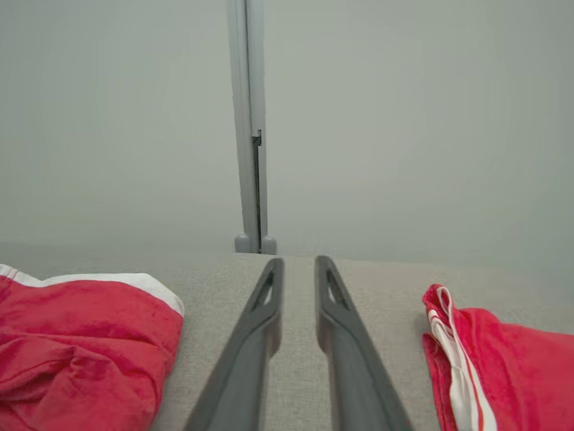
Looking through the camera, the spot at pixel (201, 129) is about 27.8 inches away.
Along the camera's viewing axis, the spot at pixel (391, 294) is 13.6 inches out.
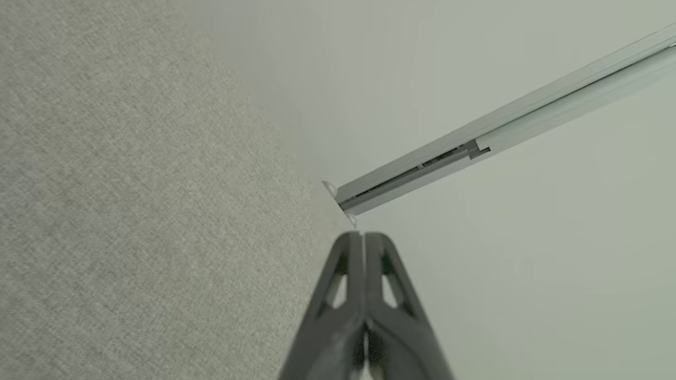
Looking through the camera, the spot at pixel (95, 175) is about 8.2 inches away.
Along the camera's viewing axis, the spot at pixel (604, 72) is 26.7 inches out.
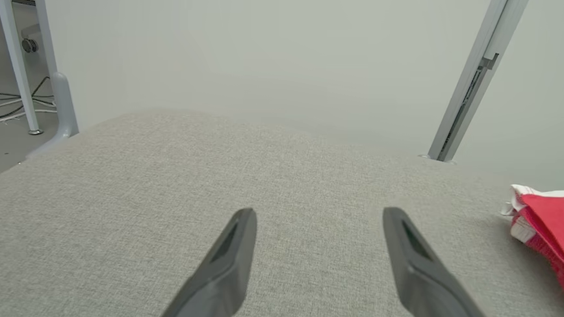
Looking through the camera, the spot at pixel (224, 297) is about 3.0 inches away.
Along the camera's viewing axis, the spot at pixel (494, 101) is 27.6 inches out.
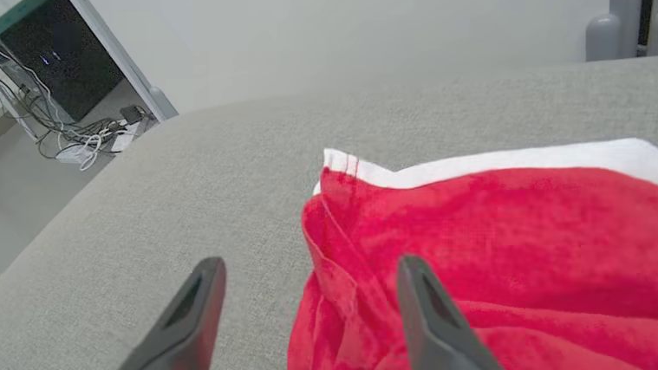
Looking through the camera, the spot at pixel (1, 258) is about 53.8 inches away.
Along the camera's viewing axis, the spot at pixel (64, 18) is 76.2 inches out.
